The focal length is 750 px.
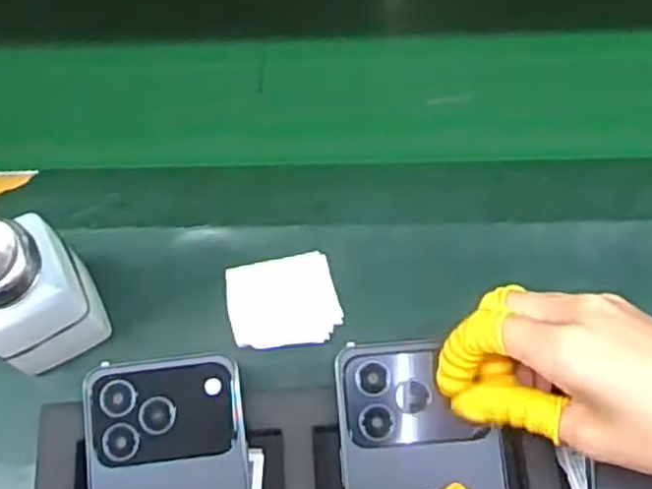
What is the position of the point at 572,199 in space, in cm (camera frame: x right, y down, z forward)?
(14.4, -2.7, 44.4)

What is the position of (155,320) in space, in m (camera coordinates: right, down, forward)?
(-0.096, 0.043, 0.420)

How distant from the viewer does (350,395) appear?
1.189 feet

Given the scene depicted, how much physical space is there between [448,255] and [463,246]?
0.034ft

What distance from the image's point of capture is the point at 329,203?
44.8cm

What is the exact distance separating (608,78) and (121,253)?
1.048 feet

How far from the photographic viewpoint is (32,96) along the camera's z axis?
1.648 feet

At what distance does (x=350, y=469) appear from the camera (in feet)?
1.170

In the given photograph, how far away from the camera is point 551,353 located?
0.303 metres

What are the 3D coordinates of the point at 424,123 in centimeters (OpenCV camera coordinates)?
(6.3, -7.7, 48.1)

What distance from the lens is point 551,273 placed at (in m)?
0.422

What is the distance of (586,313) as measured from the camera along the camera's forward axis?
305mm

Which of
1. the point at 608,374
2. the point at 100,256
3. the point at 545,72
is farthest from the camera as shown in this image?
the point at 545,72

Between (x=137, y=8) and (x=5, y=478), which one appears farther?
(x=137, y=8)

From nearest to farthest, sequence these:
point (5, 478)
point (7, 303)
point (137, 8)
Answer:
1. point (7, 303)
2. point (5, 478)
3. point (137, 8)

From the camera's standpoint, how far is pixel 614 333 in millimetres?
297

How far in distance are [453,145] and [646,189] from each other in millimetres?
116

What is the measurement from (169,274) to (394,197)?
14.0 cm

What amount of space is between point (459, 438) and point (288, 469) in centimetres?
8.3

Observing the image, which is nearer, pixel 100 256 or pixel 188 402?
pixel 188 402

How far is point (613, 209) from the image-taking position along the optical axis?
1.449ft

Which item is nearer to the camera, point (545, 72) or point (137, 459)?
point (137, 459)
